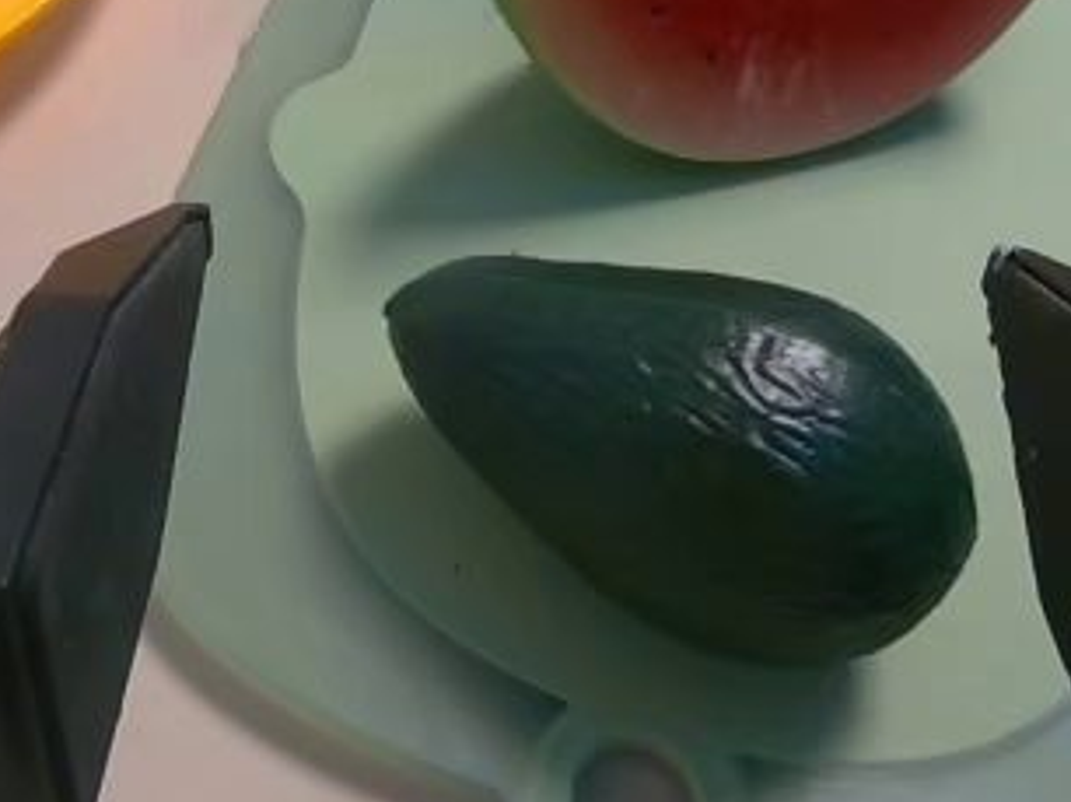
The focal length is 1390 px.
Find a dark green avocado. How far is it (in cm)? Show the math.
Pixel: (719, 443)
Endpoints: (399, 291), (956, 570)
Size in pixels = √((956 - 399)² + (570 - 291)²) = 623 px
Real size ≈ 9.3 cm
Distance = focal length · real size / size in pixels = 1390 · 9.3 / 623 = 20.7 cm
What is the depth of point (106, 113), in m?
0.293
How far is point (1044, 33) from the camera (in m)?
0.318
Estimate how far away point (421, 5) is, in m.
0.313
